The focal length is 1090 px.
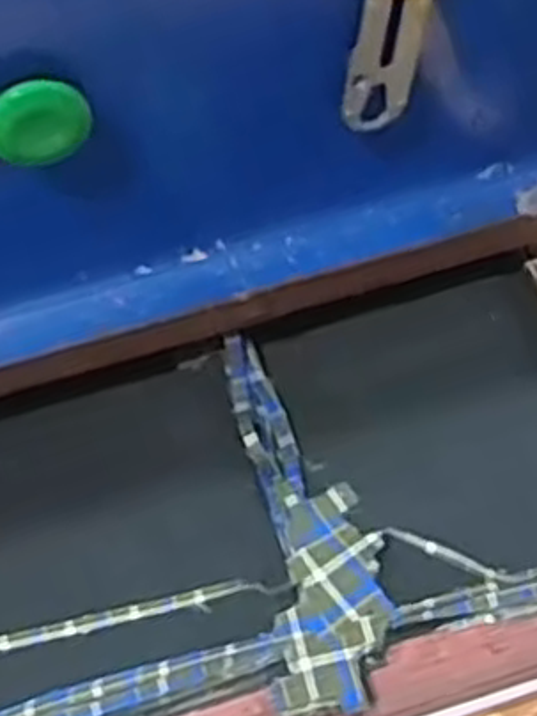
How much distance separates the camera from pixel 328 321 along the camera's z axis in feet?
1.947

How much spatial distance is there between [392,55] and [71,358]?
20.4 centimetres

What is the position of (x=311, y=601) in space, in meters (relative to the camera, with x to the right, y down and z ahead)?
(0.020, 0.116, 0.509)

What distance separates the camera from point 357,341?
58.5cm

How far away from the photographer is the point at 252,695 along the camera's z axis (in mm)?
495

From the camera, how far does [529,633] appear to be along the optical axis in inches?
20.01

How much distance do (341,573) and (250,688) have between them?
0.069 metres

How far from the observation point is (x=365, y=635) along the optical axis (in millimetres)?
499

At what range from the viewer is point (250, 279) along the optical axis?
531 millimetres

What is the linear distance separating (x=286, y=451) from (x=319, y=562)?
64 mm

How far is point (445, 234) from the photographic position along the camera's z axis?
0.545m

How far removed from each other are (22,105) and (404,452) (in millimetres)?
260

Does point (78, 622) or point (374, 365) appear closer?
point (78, 622)

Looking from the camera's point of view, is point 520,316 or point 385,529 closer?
point 385,529

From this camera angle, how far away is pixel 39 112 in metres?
0.410

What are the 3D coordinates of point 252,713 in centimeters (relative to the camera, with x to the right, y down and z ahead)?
(-0.7, 16.4, 49.2)

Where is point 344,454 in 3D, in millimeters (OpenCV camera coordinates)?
(39, 50, 556)

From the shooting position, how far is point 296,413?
0.565m

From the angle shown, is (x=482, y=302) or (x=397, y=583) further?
(x=482, y=302)

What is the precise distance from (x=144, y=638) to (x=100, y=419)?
0.129 meters

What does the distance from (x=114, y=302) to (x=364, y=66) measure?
161 mm
